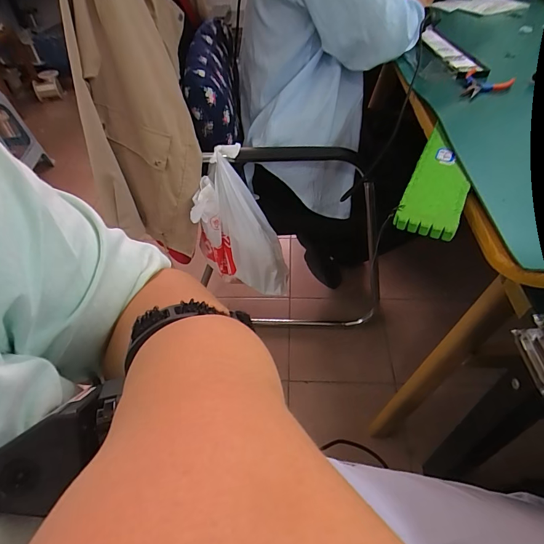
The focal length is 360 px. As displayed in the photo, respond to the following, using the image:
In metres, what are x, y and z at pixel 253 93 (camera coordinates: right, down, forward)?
(-0.046, -0.432, 0.863)

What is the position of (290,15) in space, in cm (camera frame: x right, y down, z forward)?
(3.8, -51.5, 71.3)

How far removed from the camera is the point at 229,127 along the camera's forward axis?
0.810 meters

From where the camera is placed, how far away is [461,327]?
1.934 ft

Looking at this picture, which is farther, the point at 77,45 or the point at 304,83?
the point at 304,83

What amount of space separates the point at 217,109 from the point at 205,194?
193mm

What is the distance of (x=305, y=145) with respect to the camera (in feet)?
2.584

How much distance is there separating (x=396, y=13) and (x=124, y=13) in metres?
0.507

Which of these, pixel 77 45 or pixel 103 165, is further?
pixel 103 165

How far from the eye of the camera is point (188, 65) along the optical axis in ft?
2.709

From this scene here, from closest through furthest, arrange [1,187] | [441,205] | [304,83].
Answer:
[1,187], [441,205], [304,83]

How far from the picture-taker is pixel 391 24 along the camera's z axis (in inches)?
24.96

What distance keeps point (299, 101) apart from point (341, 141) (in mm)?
125

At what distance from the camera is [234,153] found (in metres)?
0.774

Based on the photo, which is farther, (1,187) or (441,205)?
(441,205)

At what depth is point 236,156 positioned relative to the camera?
2.550 feet

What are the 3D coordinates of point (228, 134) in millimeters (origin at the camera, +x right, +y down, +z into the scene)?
(-102, -318, 822)

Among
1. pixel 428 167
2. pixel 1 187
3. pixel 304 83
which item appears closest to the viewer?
pixel 1 187

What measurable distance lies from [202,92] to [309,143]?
0.258m

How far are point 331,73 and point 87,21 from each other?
1.552 feet

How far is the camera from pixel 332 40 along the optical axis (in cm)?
71.4

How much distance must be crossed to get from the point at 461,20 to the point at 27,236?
1.167 m

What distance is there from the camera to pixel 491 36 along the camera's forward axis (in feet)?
3.085
